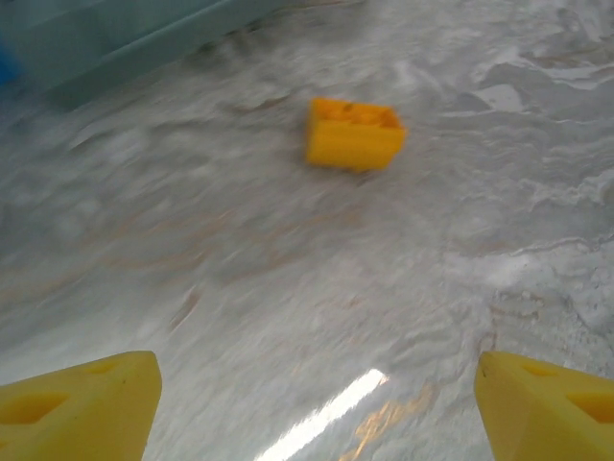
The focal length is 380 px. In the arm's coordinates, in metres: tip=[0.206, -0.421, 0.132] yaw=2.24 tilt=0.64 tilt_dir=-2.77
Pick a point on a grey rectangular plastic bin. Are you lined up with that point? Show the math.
Grey rectangular plastic bin: pixel (125, 43)
Where the gripper would land if lowered vertically: (271, 329)
Error right in the image ~ -0.070 m
Error up in the image ~ 0.124 m
Image right, in the arm's axes = (cos(yaw), sin(yaw)) = (cos(2.24), sin(2.24)) = (-0.620, 0.784)
Image up, in the arm's axes = (-sin(yaw), cos(yaw)) = (-0.784, -0.620)
Move = error right * image right + error up * image up = -0.070 * (-0.620, 0.784) + 0.124 * (-0.784, -0.620) = (-0.054, -0.132) m
Goal = tip + move = (0.206, -0.421) + (-0.054, -0.132) = (0.152, -0.553) m
Length of the move = sqrt((-0.054)**2 + (-0.132)**2) = 0.143 m
Lined up (within 0.02 m)? 0.143 >= 0.02, so no
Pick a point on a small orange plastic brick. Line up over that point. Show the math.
Small orange plastic brick: pixel (353, 133)
Where the gripper would land if lowered vertically: (271, 329)
Error right in the image ~ 0.036 m
Error up in the image ~ 0.098 m
Image right, in the arm's axes = (cos(yaw), sin(yaw)) = (cos(2.24), sin(2.24)) = (-0.620, 0.784)
Image up, in the arm's axes = (-sin(yaw), cos(yaw)) = (-0.784, -0.620)
Move = error right * image right + error up * image up = 0.036 * (-0.620, 0.784) + 0.098 * (-0.784, -0.620) = (-0.099, -0.033) m
Goal = tip + move = (0.206, -0.421) + (-0.099, -0.033) = (0.107, -0.454) m
Length of the move = sqrt((-0.099)**2 + (-0.033)**2) = 0.104 m
Already lined up (within 0.02 m)? 0.104 >= 0.02, so no
